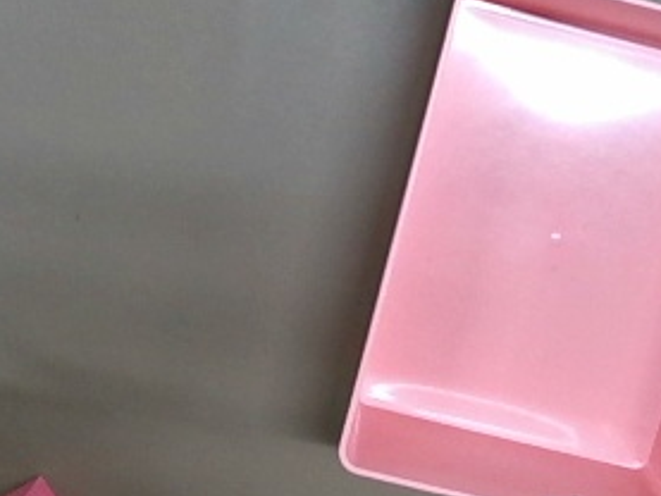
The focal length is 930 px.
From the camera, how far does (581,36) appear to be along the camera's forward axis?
0.627 m

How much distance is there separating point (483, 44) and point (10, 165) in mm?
342

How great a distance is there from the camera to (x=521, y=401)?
2.221 feet

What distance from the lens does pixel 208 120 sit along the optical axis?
0.642 metres

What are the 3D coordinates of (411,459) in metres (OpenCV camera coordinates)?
(0.053, 0.137, 0.616)

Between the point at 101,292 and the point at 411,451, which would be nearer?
the point at 411,451

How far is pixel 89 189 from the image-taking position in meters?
0.652

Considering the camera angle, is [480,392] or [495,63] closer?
[495,63]

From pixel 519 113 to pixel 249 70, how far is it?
190mm

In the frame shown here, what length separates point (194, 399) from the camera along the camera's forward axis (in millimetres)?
680

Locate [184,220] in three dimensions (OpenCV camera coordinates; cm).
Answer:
(-10.3, -2.0, 65.6)

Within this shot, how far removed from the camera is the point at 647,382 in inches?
26.43

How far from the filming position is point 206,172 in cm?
64.9

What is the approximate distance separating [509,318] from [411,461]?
5.02 inches

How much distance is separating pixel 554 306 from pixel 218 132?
26.8cm

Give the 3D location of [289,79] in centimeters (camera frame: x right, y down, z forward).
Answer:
(-2.8, -11.7, 63.6)

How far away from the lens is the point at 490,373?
26.51 inches

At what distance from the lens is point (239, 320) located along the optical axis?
0.668m

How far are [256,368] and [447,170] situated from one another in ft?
0.647

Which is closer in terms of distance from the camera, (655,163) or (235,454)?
(655,163)

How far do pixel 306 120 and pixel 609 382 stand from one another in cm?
28.7
